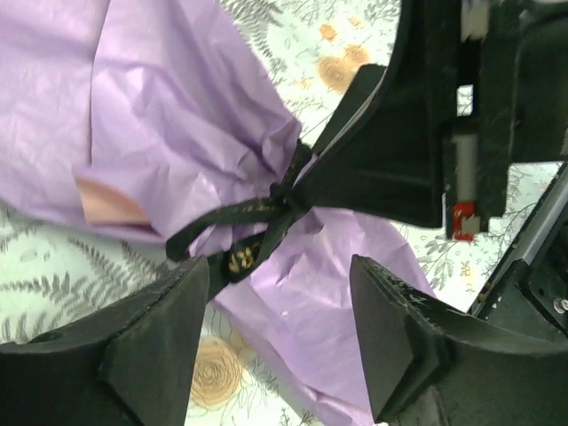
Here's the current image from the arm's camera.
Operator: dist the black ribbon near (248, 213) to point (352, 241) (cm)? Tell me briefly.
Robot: Roughly 8.8 centimeters in a straight line.
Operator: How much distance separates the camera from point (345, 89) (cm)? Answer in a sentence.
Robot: It's roughly 37.1 centimeters from the lens.
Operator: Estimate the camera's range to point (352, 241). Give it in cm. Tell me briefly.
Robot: Looks like 26.3 centimeters.
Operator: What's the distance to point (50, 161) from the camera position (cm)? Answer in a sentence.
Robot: Point (50, 161) sits about 21.5 centimeters away.
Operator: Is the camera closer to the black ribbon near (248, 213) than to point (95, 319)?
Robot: no
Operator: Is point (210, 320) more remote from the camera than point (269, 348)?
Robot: yes
